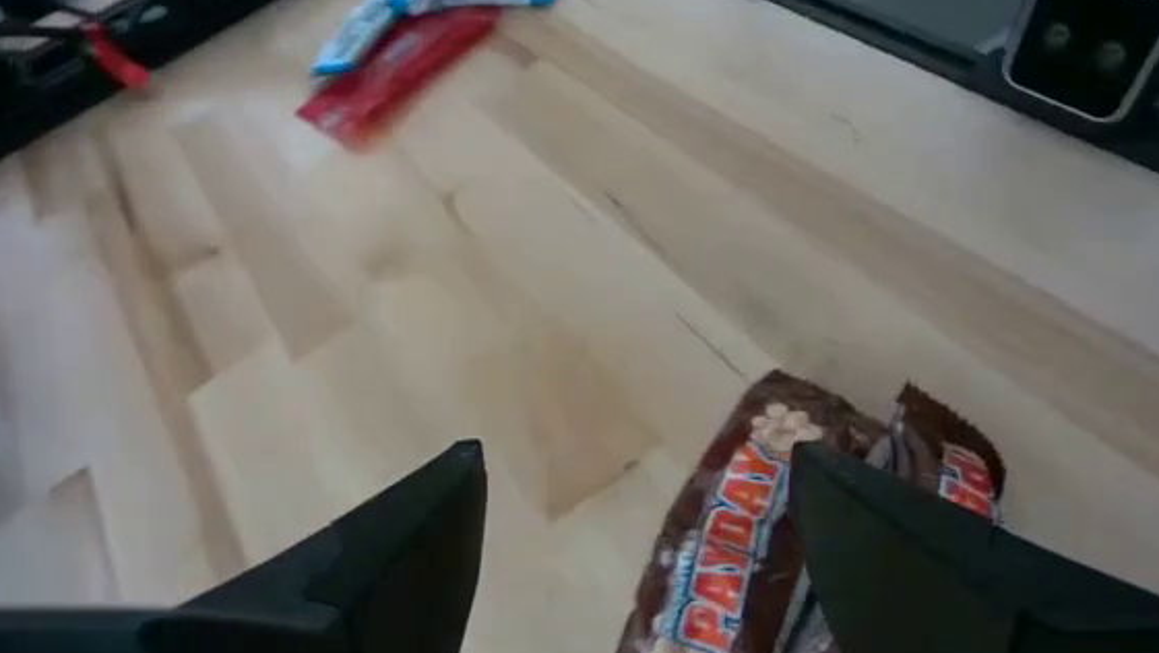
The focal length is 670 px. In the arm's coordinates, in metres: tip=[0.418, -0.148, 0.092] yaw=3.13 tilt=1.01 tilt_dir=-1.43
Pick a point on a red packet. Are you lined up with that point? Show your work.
Red packet: pixel (399, 67)
Going straight down, the gripper lands at: (692, 597)
Gap right in the picture: about -0.122 m
Gap up in the picture: about 0.278 m
Picture right, in the arm's axes = (cos(yaw), sin(yaw)) = (cos(3.13), sin(3.13)) = (-1.000, 0.012)
Picture up, in the arm's axes = (-sin(yaw), cos(yaw)) = (-0.012, -1.000)
Move = gap right * picture right + gap up * picture up = -0.122 * (-1.000, 0.012) + 0.278 * (-0.012, -1.000) = (0.119, -0.279) m
New position = tip + move = (0.418, -0.148) + (0.119, -0.279) = (0.537, -0.427) m
Length of the move = sqrt(0.119^2 + (-0.279)^2) = 0.303 m
Lined up (within 0.02 m)? 0.303 >= 0.02, so no
